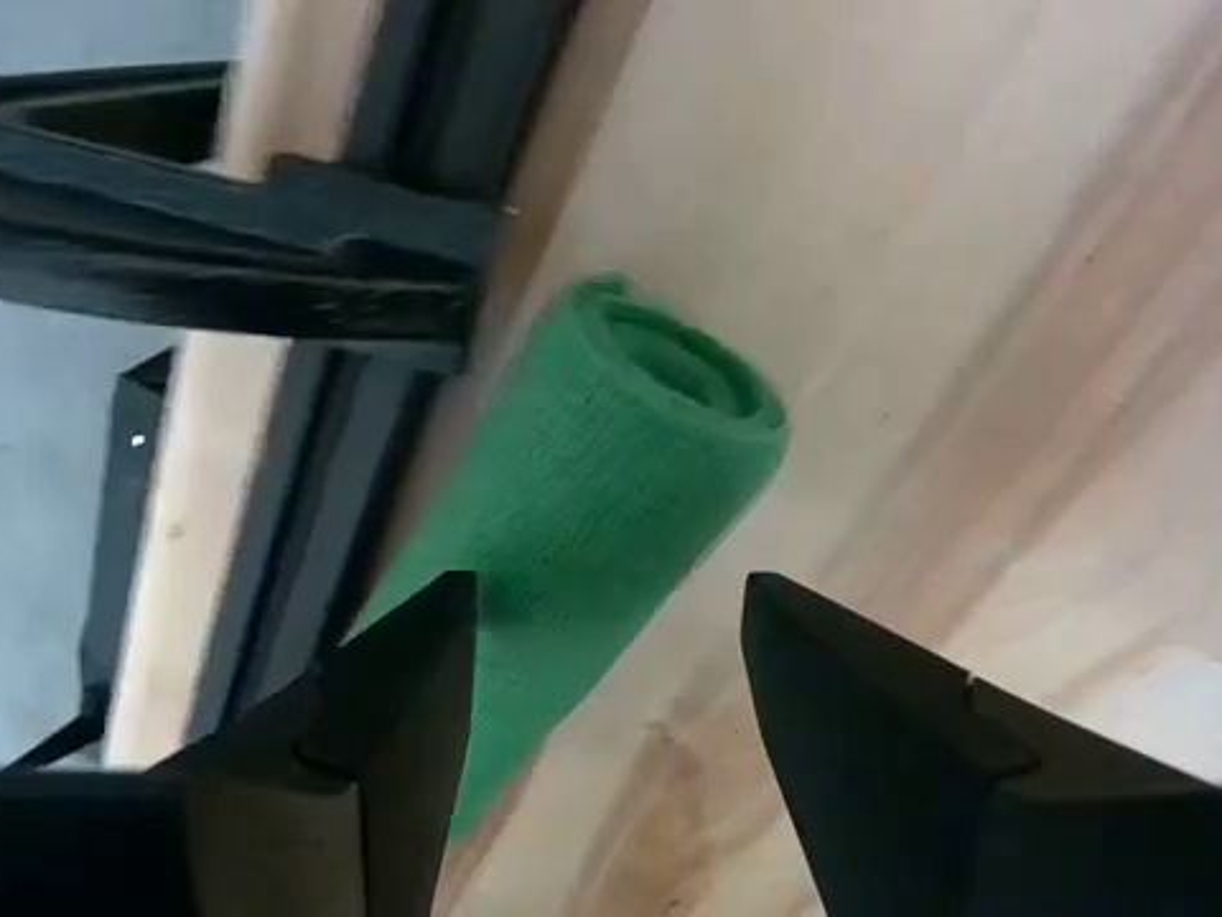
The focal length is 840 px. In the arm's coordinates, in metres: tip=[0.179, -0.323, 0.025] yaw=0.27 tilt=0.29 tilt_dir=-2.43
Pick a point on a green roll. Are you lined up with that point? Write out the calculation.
Green roll: at (619, 462)
Spot straight below the gripper: (612, 602)
Error right in the picture ≈ 0.001 m
Error up in the picture ≈ 0.021 m
Picture right, in the arm's axes = (cos(yaw), sin(yaw)) = (cos(0.27), sin(0.27)) = (0.964, 0.267)
Picture up, in the arm's axes = (-sin(yaw), cos(yaw)) = (-0.267, 0.964)
Move = error right × picture right + error up × picture up = 0.001 × (0.964, 0.267) + 0.021 × (-0.267, 0.964) = (-0.005, 0.021) m
Target = tip + move = (0.179, -0.323) + (-0.005, 0.021) = (0.174, -0.302) m
Distance to move = √((-0.005)² + 0.021²) = 0.022 m
Lined up (within 0.02 m)? 0.022 ≥ 0.02, so no
